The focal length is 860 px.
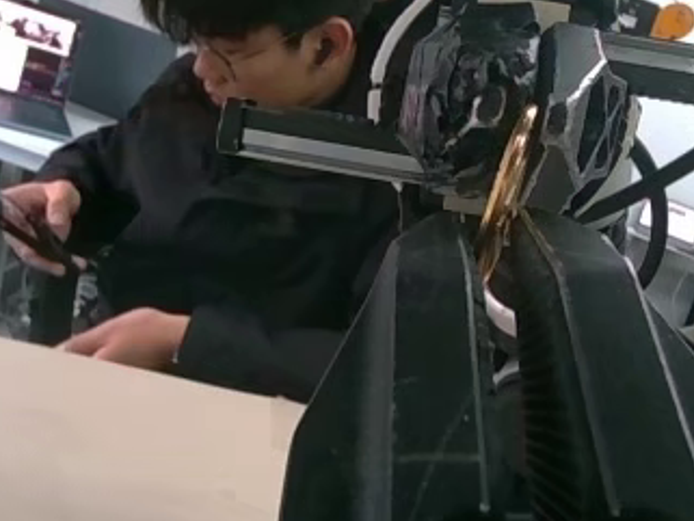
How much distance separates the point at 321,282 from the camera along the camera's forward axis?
0.891 m

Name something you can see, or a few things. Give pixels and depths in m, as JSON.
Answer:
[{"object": "seated person", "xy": [232, 243], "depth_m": 0.901}, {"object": "coin", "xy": [511, 165], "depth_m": 0.099}]

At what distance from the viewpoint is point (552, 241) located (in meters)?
0.084

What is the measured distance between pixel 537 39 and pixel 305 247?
0.783 metres

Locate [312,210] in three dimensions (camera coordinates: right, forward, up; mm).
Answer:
(-33, 880, 52)

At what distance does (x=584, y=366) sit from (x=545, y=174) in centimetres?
3.9

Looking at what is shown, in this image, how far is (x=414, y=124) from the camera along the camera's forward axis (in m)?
0.119

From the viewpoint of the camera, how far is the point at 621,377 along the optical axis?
0.216 ft

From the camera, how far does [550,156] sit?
0.323 ft

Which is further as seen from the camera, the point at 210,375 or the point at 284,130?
the point at 210,375

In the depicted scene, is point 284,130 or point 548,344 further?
point 284,130

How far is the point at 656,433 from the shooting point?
63mm

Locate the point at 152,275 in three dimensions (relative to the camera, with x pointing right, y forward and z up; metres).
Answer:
(-0.202, 0.938, -0.014)

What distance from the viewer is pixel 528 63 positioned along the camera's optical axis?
102mm

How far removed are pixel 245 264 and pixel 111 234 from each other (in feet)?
0.607

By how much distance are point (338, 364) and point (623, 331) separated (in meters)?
0.023

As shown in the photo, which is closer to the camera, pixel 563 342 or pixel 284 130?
pixel 563 342

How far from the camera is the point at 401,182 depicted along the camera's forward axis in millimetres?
192
